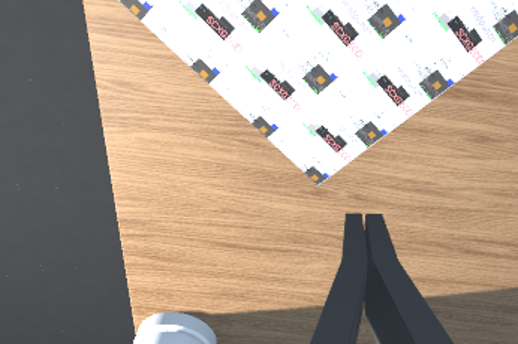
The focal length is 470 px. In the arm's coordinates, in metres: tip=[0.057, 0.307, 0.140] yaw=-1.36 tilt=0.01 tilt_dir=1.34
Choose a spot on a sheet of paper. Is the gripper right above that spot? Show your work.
Sheet of paper: at (349, 26)
Spot straight below the gripper: (337, 25)
Gap right in the picture ~ 0.008 m
Gap up in the picture ~ -0.001 m
Picture right, in the arm's axes = (cos(yaw), sin(yaw)) = (cos(-1.36), sin(-1.36)) = (0.209, -0.978)
Picture up, in the arm's axes = (-sin(yaw), cos(yaw)) = (0.978, 0.209)
Move = gap right * picture right + gap up * picture up = 0.008 * (0.209, -0.978) + (-0.001) * (0.978, 0.209) = (0.001, -0.008) m
New position = tip + move = (0.057, 0.307) + (0.001, -0.008) = (0.058, 0.299) m
Length of the move = sqrt(0.001**2 + (-0.008)**2) = 0.008 m
Lined up (within 0.02 m)? 0.008 < 0.02, so yes
